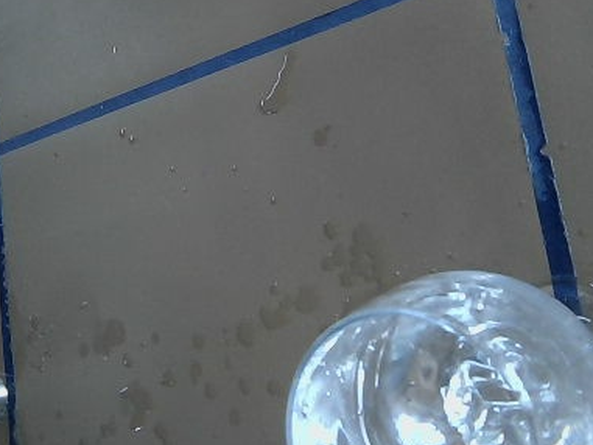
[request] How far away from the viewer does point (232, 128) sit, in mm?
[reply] 442 mm
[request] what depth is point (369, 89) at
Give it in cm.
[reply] 39.6 cm
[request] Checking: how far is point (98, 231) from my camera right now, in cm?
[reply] 49.7 cm
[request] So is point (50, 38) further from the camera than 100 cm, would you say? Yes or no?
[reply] no
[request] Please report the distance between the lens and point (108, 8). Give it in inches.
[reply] 19.8 in
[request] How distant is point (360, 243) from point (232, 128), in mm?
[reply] 112 mm
